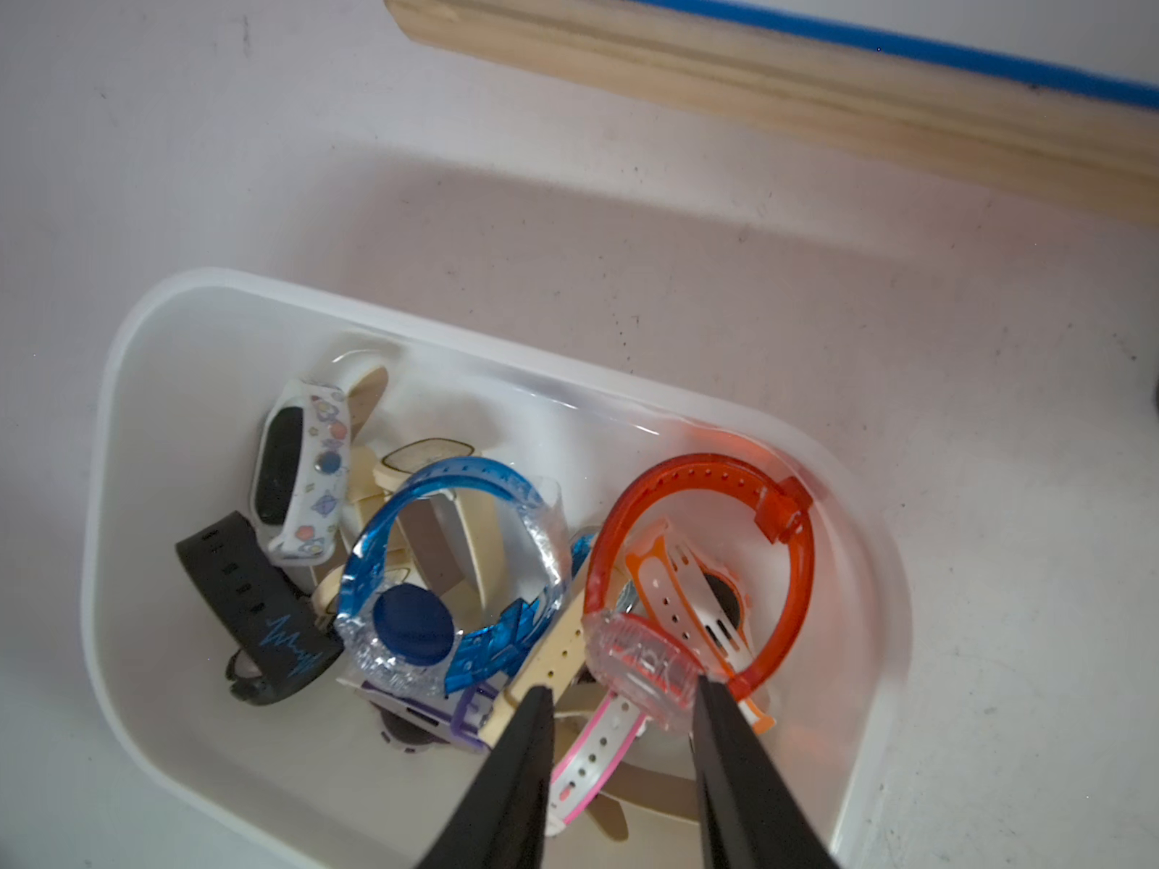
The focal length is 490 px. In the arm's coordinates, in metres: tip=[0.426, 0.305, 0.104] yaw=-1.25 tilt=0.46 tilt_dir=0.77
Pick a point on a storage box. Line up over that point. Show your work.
Storage box: pixel (176, 392)
Where the gripper would land: (670, 612)
Gap right in the image ≈ -0.187 m
Gap up in the image ≈ 0.058 m
Image right, in the arm's axes = (cos(yaw), sin(yaw)) = (cos(-1.25), sin(-1.25)) = (0.315, -0.949)
Image up, in the arm's axes = (-sin(yaw), cos(yaw)) = (0.949, 0.315)
Move = gap right * image right + gap up * image up = -0.187 * (0.315, -0.949) + 0.058 * (0.949, 0.315) = (-0.004, 0.196) m
New position = tip + move = (0.426, 0.305) + (-0.004, 0.196) = (0.422, 0.501) m
Length of the move = sqrt((-0.004)^2 + 0.196^2) = 0.196 m
Already lined up (within 0.02 m)? 0.196 >= 0.02, so no
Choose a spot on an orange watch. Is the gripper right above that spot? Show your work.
Orange watch: pixel (636, 658)
Where the gripper would land: (670, 612)
Gap right in the image ≈ -0.009 m
Gap up in the image ≈ -0.010 m
Image right, in the arm's axes = (cos(yaw), sin(yaw)) = (cos(-1.25), sin(-1.25)) = (0.315, -0.949)
Image up, in the arm's axes = (-sin(yaw), cos(yaw)) = (0.949, 0.315)
Move = gap right * image right + gap up * image up = -0.009 * (0.315, -0.949) + (-0.010) * (0.949, 0.315) = (-0.012, 0.005) m
New position = tip + move = (0.426, 0.305) + (-0.012, 0.005) = (0.414, 0.310) m
Length of the move = sqrt((-0.012)^2 + 0.005^2) = 0.013 m
Lined up (within 0.02 m)? 0.013 < 0.02, so yes
